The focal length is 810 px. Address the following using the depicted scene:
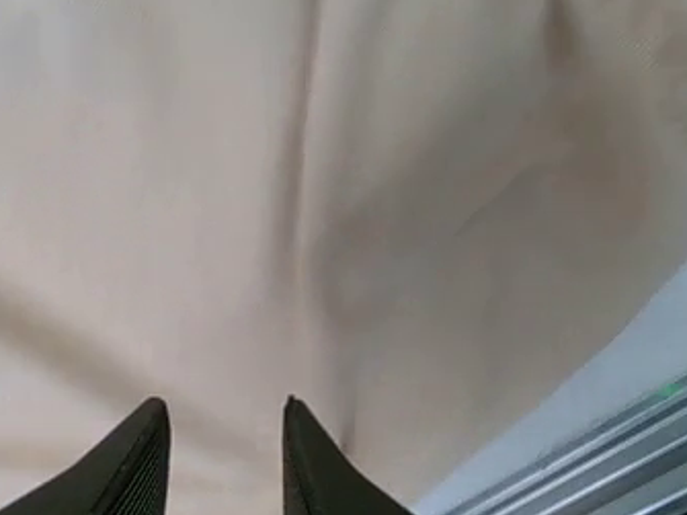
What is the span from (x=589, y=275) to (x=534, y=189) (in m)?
0.032

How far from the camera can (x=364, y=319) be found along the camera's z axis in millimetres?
230

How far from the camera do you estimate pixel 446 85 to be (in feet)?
0.650

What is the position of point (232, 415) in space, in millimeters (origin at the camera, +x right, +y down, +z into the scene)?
(-35, 49, 245)

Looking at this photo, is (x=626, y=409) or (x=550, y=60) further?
(x=626, y=409)

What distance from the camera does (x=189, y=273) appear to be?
22.0 centimetres

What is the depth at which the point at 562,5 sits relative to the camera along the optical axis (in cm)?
19.0

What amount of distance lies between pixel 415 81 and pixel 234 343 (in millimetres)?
89

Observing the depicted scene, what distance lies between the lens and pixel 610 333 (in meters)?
0.235

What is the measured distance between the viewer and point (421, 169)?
0.208 meters

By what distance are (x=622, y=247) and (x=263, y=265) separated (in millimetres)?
95

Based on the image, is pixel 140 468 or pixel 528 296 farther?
pixel 528 296

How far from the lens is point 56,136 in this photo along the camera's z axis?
199mm

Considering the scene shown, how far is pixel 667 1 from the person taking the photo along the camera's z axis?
0.191 metres

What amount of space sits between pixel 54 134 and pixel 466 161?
0.104m

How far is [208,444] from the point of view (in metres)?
0.250

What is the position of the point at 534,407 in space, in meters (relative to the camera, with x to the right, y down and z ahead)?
(0.057, 0.046, 0.248)

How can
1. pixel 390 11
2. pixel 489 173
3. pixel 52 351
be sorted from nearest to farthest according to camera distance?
pixel 390 11, pixel 489 173, pixel 52 351

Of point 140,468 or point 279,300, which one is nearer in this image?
point 140,468

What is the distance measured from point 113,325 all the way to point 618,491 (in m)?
0.172

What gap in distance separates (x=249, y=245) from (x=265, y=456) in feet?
0.253

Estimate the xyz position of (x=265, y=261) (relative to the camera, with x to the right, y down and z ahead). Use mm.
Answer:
(-22, 1, 219)

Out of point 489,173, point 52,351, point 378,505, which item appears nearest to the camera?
point 378,505
